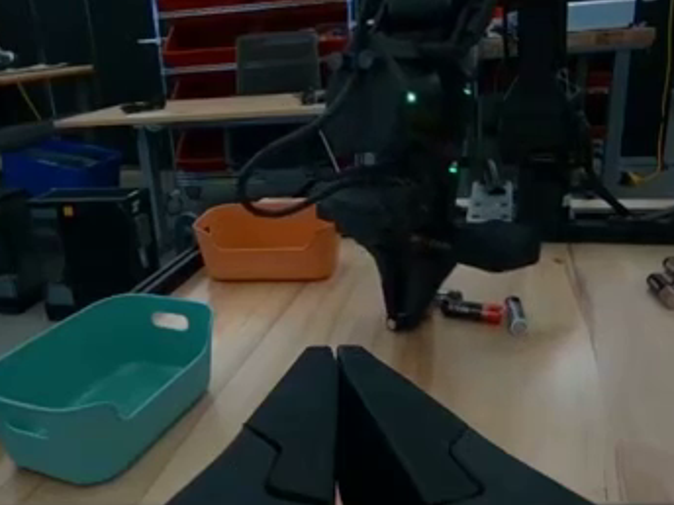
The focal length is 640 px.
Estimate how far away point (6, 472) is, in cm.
39.2
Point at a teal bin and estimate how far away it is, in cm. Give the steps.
Pixel: (61, 382)
Endpoints: (4, 447), (210, 329)
Apparent size = √((210 - 4)² + (447 - 329)²) = 237 px
Physical size ≈ 15.7 cm
Depth = focal length · physical size / apparent size = 640 · 15.7 / 237 = 42.4 cm
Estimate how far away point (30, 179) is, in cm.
338.6
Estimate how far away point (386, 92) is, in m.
0.406
